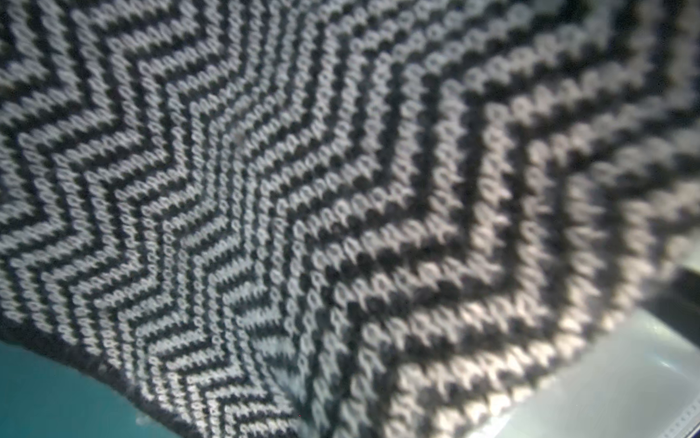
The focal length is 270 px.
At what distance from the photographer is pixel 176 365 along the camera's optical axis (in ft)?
0.352

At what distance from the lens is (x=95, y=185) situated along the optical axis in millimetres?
98

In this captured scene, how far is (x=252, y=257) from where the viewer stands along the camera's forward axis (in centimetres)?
9.2

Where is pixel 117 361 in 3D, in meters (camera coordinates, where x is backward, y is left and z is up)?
(-0.104, 0.098, -0.056)

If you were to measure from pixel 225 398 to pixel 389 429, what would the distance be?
0.286 ft

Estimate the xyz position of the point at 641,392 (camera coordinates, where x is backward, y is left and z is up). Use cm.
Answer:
(-37.2, -39.5, -22.1)

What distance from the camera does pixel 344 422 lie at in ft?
0.202

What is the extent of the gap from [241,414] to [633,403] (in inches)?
21.00

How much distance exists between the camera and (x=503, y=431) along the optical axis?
29.1cm

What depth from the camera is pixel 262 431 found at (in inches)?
4.12

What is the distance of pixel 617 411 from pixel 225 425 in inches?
20.33

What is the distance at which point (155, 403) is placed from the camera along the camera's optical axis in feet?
0.348

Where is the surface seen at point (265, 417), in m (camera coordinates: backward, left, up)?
(-0.103, 0.035, -0.076)

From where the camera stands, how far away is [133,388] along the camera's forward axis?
0.105 meters

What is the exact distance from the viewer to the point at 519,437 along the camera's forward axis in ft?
1.000
